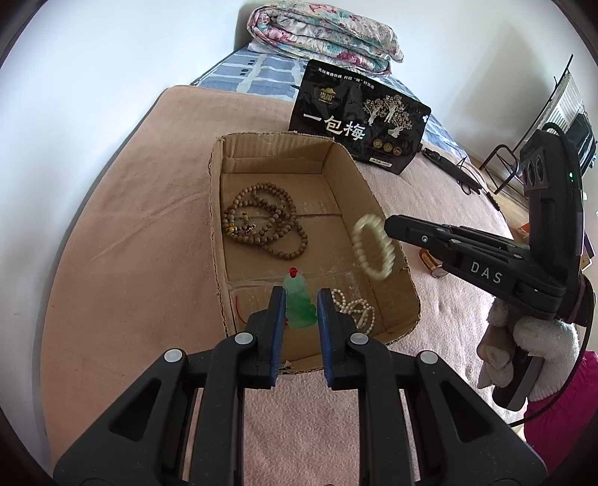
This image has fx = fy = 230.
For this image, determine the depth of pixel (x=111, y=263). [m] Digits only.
0.188
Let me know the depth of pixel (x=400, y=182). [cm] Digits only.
40.2
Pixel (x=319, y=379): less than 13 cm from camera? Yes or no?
No
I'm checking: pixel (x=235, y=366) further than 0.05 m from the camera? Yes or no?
Yes
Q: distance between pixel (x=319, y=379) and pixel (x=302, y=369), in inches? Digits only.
2.8
